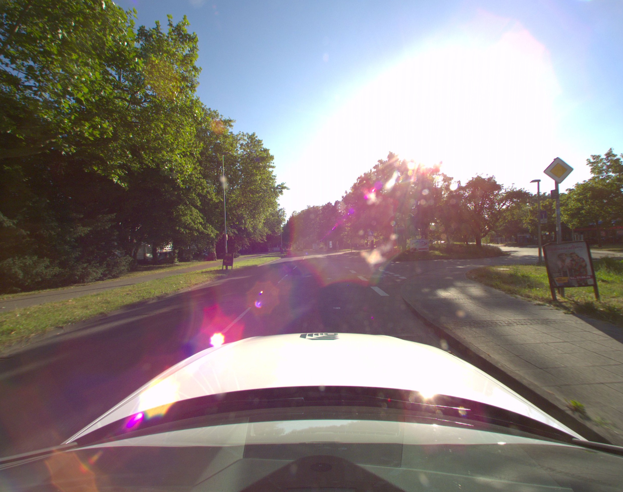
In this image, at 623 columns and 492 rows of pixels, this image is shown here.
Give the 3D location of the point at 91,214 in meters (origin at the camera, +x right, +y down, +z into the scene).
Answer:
(-15.05, -2.02, 15.66)

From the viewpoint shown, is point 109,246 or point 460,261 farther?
point 460,261

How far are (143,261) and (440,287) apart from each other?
96.9ft

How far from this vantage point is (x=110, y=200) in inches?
582

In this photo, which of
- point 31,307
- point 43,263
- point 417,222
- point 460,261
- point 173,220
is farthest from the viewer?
point 417,222

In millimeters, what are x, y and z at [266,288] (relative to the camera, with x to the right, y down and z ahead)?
(-1890, 1662, 8885)

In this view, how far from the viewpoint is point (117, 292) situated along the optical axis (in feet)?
30.2

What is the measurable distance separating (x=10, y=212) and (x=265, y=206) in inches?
1066

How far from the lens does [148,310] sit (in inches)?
261

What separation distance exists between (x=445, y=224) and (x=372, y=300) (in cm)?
2648

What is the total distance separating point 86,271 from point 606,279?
21206 millimetres

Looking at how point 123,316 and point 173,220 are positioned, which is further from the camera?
point 173,220

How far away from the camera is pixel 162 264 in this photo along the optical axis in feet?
95.8

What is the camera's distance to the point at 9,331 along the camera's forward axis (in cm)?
462

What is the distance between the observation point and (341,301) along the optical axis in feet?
20.7

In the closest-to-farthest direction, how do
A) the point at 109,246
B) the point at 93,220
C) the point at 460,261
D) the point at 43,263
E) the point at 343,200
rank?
the point at 43,263 → the point at 93,220 → the point at 109,246 → the point at 460,261 → the point at 343,200

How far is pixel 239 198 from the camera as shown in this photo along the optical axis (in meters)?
32.2

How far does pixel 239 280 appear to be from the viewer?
39.3ft

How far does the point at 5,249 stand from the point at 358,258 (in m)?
24.5

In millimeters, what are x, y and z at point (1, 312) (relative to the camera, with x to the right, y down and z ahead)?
(-8950, 1911, 6641)

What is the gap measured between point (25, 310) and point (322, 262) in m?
18.3

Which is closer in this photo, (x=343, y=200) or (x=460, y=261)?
(x=460, y=261)

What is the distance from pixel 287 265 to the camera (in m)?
20.5
